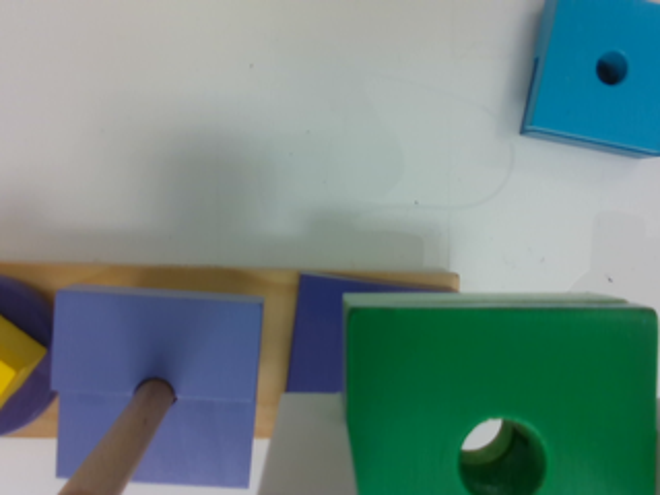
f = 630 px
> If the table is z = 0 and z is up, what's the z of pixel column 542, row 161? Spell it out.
Zero centimetres
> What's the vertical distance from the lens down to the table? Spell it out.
Thirty-three centimetres
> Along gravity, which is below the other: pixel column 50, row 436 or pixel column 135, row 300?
Pixel column 50, row 436
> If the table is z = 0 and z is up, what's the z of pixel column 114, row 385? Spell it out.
Nine centimetres
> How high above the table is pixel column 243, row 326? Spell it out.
Nine centimetres
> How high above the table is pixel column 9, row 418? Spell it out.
Four centimetres
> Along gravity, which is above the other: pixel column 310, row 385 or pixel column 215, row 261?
Pixel column 310, row 385
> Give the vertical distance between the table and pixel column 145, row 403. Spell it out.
Eleven centimetres
